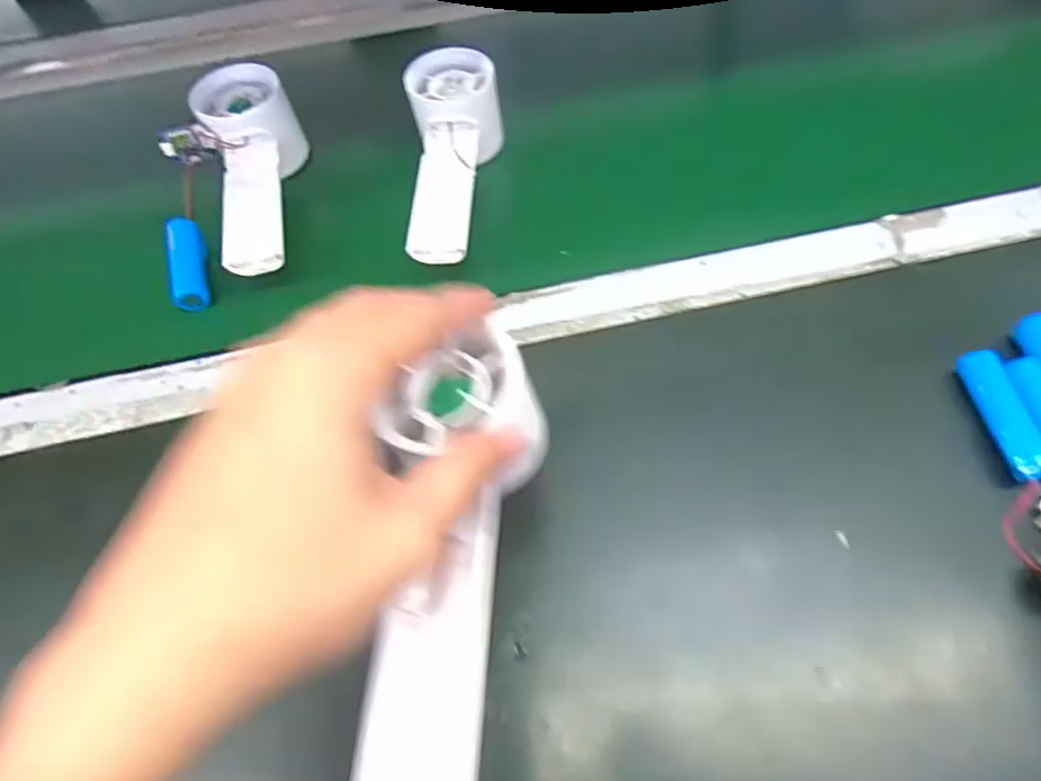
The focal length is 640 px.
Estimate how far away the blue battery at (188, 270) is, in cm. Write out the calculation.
Edges: (182, 217), (192, 311)
True span ~ 6.0 cm
Span in pixels = sqrt((192 - 182)**2 + (311 - 217)**2) = 95 px
Distance from the camera = focal length * true span / span in pixels = 640 * 6.0 / 95 = 40.4 cm
